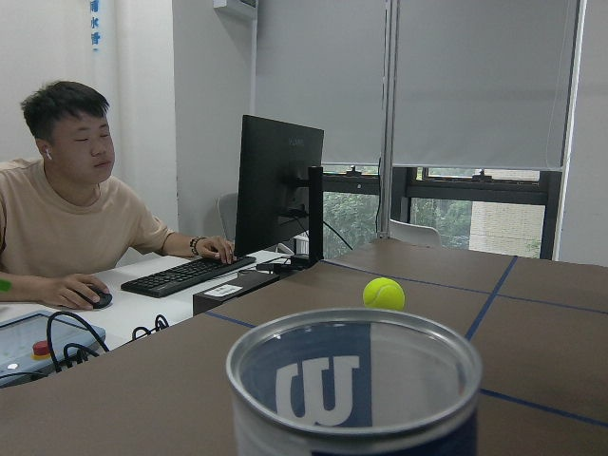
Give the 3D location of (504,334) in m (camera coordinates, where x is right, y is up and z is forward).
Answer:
(0.310, -0.162, 0.681)

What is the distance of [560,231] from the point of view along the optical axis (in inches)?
83.55

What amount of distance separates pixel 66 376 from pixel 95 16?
7.403 feet

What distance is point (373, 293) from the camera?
722 mm

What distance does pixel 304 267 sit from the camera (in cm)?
127.4

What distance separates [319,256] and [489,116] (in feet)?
4.691

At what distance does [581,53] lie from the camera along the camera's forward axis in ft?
6.467

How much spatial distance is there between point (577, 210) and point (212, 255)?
172.6 cm

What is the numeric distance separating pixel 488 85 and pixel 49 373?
7.067 ft

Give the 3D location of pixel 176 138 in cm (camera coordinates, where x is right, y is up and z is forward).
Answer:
(-65.1, 46.7, 224.5)

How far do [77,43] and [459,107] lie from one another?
199.0 cm

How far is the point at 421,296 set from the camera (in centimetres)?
84.9

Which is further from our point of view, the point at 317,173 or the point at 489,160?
the point at 489,160

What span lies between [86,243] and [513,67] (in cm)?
198.4

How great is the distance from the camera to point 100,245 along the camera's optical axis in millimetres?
1314

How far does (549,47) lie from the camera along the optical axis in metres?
2.011

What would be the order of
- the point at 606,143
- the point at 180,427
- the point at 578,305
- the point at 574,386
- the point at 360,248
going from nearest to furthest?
the point at 180,427 → the point at 574,386 → the point at 578,305 → the point at 360,248 → the point at 606,143

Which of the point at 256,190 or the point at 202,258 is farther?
the point at 202,258

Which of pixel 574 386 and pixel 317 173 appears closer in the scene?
pixel 574 386

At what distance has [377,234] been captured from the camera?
4.601 feet

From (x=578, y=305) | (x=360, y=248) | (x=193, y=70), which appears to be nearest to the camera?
(x=578, y=305)

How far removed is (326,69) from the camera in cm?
255.9

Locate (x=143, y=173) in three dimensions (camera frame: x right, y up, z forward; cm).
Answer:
(-85.8, 30.3, 236.3)
